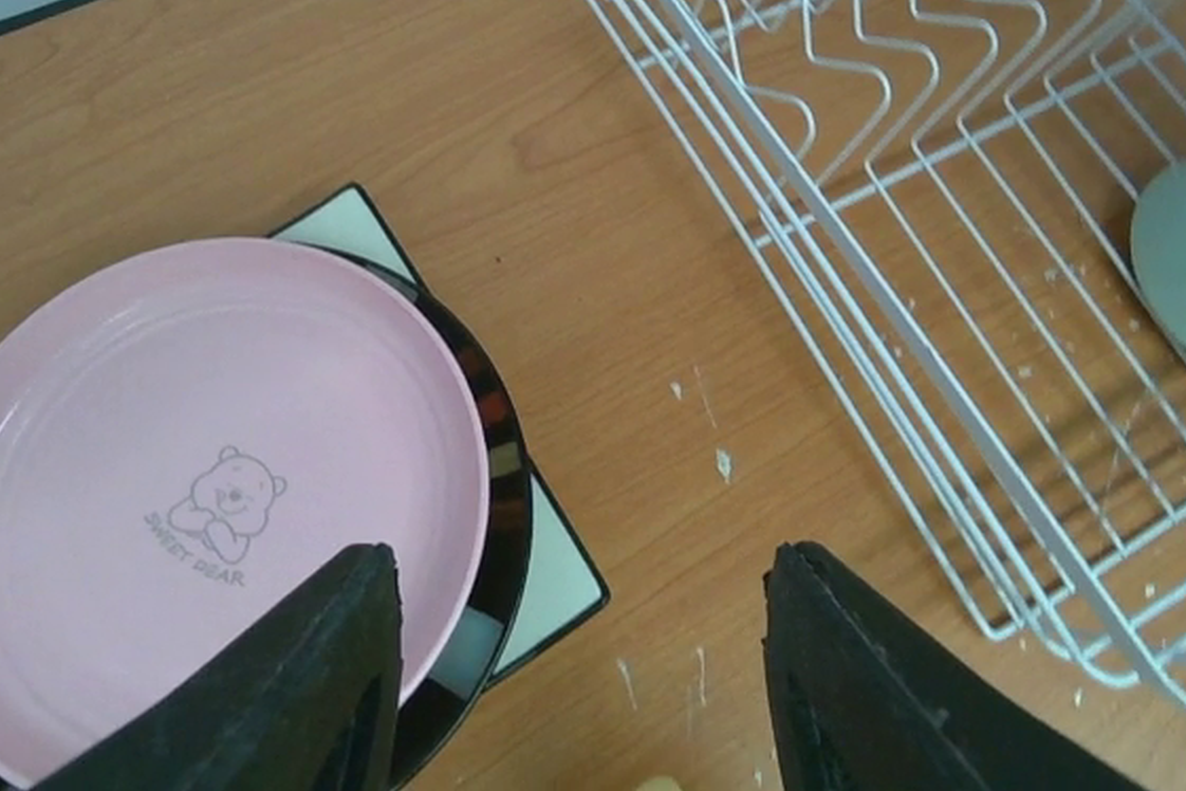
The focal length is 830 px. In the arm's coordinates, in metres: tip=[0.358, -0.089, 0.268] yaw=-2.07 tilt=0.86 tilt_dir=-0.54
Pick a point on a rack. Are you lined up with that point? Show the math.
Rack: pixel (924, 66)
Spot straight below the gripper: (550, 648)
Error right in the picture ≈ 0.201 m
Error up in the picture ≈ 0.292 m
Picture right, in the arm's axes = (cos(yaw), sin(yaw)) = (cos(-2.07), sin(-2.07)) = (-0.479, -0.878)
Picture up, in the arm's axes = (-sin(yaw), cos(yaw)) = (0.878, -0.479)
Move = error right × picture right + error up × picture up = 0.201 × (-0.479, -0.878) + 0.292 × (0.878, -0.479) = (0.160, -0.316) m
New position = tip + move = (0.358, -0.089) + (0.160, -0.316) = (0.518, -0.405) m
Distance to move = √(0.160² + (-0.316)²) = 0.354 m
Lined up (within 0.02 m)? 0.354 ≥ 0.02, so no
